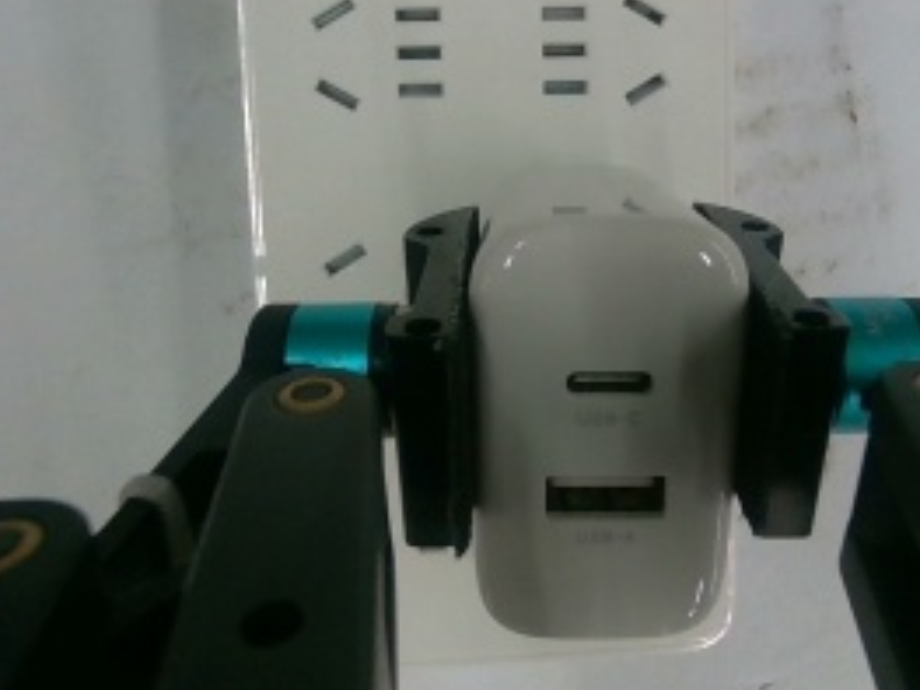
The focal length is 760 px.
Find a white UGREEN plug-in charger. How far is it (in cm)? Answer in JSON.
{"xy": [610, 274], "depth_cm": 9.2}
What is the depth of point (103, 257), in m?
0.158
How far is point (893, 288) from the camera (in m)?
0.169
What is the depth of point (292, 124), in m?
0.129
